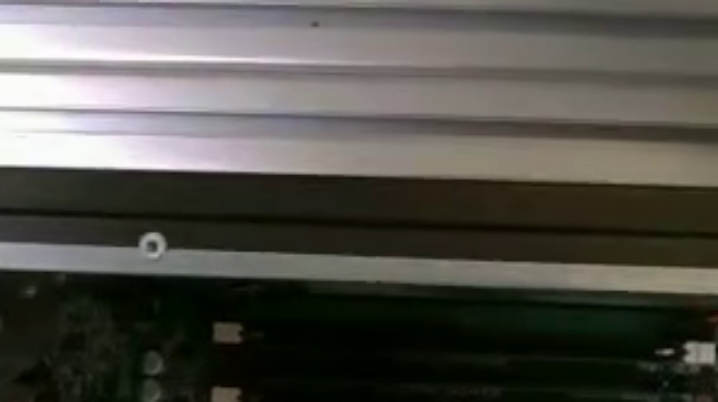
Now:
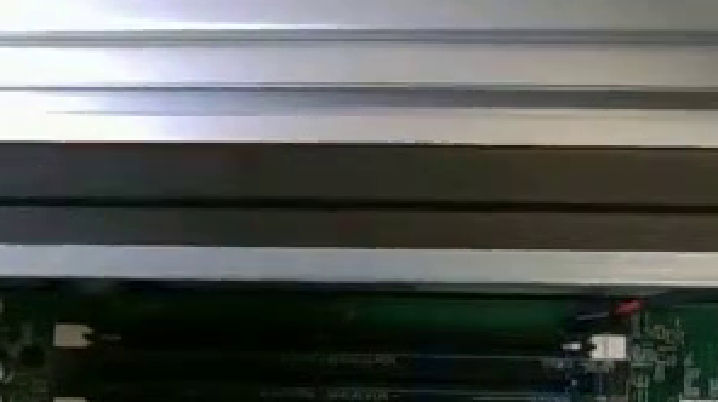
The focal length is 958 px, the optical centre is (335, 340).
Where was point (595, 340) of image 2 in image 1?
[688, 346]
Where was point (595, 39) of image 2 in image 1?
[680, 82]
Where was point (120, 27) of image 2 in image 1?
[258, 61]
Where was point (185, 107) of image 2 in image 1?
[308, 133]
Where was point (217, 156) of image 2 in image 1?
[476, 190]
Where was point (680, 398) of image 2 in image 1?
out of view
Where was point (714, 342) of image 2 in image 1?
out of view
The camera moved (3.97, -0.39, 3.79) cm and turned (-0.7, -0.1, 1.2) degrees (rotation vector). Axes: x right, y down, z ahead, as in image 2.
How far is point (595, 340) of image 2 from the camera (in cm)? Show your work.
Match in image 1: (688, 346)
Lens distortion: small
Corrected for the turn = (688, 346) rotated by (0.7, 0.1, -1.2) degrees = (690, 327)
Disparity in x = 690 - 595 = 95 px
Pixels from centre = 690 - 335 = 355 px
Depth = (focal length * move right - pixels from centre * move ahead) / disparity = (958 * 3.97 - 355 * 3.79) / 95 = (3803.26 - 1345.45) / 95 = 2457.81 / 95 = 25.9 cm
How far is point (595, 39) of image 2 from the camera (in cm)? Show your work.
Match in image 1: (680, 82)
Lens distortion: small
Corrected for the turn = (680, 82) rotated by (0.7, 0.1, -1.2) degrees = (677, 62)
Disparity in x = 677 - 595 = 82 px
Pixels from centre = 677 - 335 = 342 px
Depth = (focal length * move right - pixels from centre * move ahead) / disparity = (958 * 3.97 - 342 * 3.79) / 82 = (3803.26 - 1296.18) / 82 = 2507.08 / 82 = 30.6 cm
